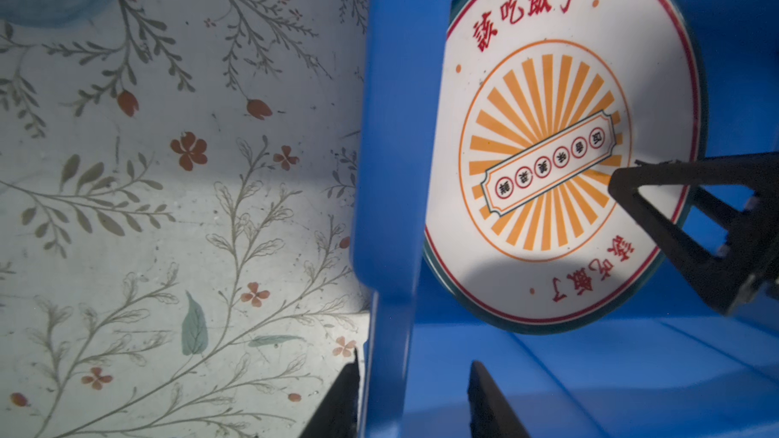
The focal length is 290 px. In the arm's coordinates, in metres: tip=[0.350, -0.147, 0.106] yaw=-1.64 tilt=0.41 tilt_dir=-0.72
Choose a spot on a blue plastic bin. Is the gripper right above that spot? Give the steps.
Blue plastic bin: pixel (671, 382)
Going straight down, the gripper lands at: (408, 381)
Error right in the picture: about 0.160 m
Error up in the picture: about -0.048 m
Picture right, in the arm's axes = (cos(yaw), sin(yaw)) = (cos(-1.64), sin(-1.64)) = (-0.069, -0.998)
Picture up, in the arm's axes = (-sin(yaw), cos(yaw)) = (0.998, -0.069)
Move = error right * picture right + error up * picture up = 0.160 * (-0.069, -0.998) + (-0.048) * (0.998, -0.069) = (-0.059, -0.156) m
Goal = tip + move = (0.350, -0.147) + (-0.059, -0.156) = (0.291, -0.303) m
Distance to move = sqrt((-0.059)^2 + (-0.156)^2) = 0.167 m
Lined up (within 0.02 m)? 0.167 >= 0.02, so no
